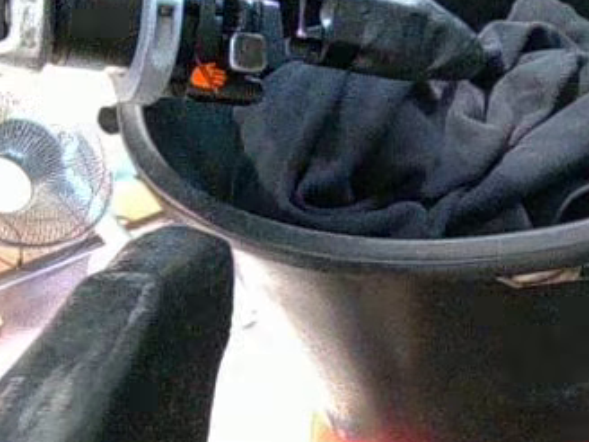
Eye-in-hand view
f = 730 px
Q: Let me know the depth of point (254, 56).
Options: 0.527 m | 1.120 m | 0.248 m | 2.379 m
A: 0.248 m
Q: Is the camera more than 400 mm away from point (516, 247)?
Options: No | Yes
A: No
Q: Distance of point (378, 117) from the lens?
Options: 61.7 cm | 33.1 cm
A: 33.1 cm
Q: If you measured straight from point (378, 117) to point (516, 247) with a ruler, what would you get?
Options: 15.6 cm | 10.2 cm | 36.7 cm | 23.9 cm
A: 15.6 cm
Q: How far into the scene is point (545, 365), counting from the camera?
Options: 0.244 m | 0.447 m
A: 0.244 m
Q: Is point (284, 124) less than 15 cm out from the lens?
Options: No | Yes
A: No
